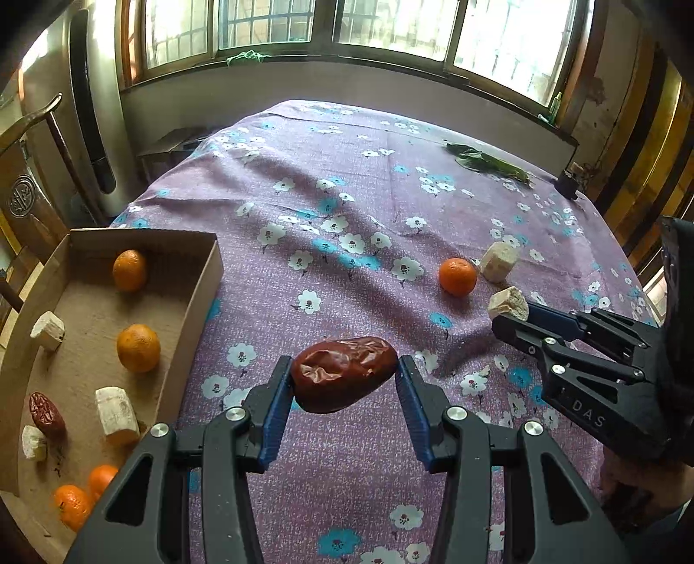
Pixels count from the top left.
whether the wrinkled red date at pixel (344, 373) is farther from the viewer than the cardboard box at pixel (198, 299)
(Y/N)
N

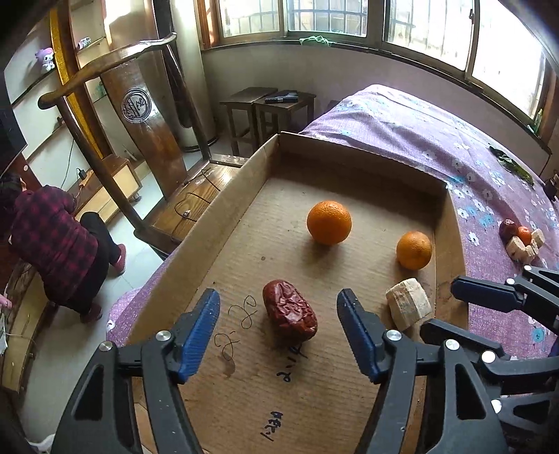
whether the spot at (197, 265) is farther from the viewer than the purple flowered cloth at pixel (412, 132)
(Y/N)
N

